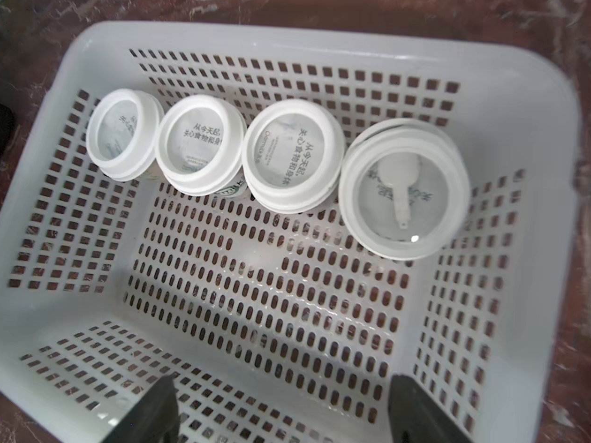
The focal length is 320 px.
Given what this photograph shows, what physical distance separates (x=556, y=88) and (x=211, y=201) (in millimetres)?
258

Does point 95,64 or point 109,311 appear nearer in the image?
point 95,64

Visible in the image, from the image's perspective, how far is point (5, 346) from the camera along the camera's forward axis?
230 mm

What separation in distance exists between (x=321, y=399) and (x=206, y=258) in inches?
5.93

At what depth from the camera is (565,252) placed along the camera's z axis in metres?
0.141

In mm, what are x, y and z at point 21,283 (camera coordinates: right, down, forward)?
(-227, 47, 251)

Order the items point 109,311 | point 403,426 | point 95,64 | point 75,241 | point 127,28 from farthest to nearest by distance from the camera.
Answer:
1. point 109,311
2. point 75,241
3. point 95,64
4. point 127,28
5. point 403,426

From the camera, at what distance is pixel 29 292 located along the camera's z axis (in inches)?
10.10

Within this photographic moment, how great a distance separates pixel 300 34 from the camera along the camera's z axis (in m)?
0.192

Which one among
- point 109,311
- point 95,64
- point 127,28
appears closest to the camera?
point 127,28

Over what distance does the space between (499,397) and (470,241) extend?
3.13 inches

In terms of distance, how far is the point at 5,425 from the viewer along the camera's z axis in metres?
0.335

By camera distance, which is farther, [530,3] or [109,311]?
[109,311]

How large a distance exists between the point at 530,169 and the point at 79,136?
12.67 inches

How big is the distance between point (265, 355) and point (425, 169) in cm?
18.5

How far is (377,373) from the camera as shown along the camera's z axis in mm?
243

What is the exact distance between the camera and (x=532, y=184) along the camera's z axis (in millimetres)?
148

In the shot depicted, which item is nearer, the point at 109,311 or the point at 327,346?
the point at 327,346

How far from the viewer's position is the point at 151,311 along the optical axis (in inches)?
11.96

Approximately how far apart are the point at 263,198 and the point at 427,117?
0.380 feet

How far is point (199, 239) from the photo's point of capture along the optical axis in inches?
11.85

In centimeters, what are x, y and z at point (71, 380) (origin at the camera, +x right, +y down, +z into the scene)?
(-16.1, 10.6, 22.2)

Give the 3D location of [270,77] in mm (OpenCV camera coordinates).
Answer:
(-18, -96, 222)
